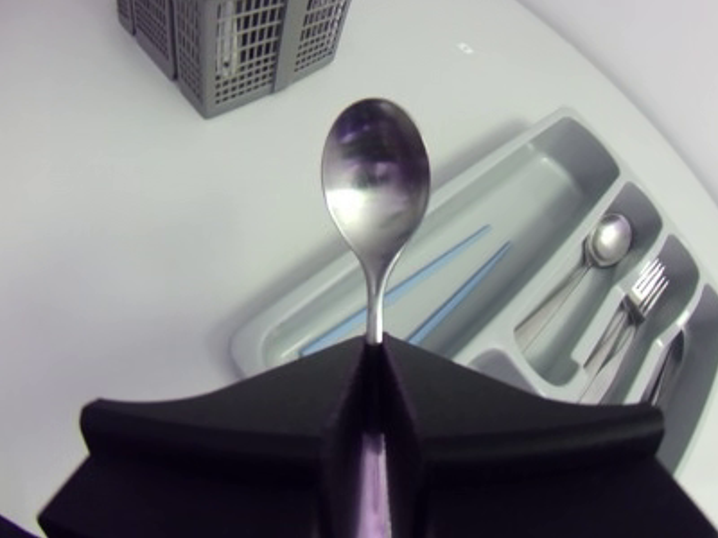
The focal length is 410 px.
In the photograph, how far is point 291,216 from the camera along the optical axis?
27.9cm

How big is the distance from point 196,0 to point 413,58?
26.0 centimetres

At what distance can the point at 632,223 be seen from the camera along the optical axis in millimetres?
327

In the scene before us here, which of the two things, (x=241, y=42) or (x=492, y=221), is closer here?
(x=241, y=42)

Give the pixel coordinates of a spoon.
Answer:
[377, 178]

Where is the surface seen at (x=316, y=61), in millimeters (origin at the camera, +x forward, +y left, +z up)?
(328, 39, 183)

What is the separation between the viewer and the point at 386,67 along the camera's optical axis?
1.233 ft

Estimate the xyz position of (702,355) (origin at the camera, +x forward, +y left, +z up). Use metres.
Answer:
(0.277, -0.320, -0.091)

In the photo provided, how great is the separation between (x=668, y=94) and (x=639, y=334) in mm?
447

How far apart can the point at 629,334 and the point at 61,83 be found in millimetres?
564

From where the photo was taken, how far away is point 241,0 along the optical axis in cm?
21.1

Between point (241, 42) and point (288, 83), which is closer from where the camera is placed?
point (241, 42)

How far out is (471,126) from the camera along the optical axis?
365 mm

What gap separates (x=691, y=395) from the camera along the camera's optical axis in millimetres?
252

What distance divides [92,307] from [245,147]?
162 millimetres

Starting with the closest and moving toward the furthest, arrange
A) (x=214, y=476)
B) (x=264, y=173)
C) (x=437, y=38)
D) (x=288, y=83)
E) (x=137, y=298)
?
1. (x=214, y=476)
2. (x=137, y=298)
3. (x=264, y=173)
4. (x=288, y=83)
5. (x=437, y=38)

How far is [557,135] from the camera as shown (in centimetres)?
34.0

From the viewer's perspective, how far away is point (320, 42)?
0.307m
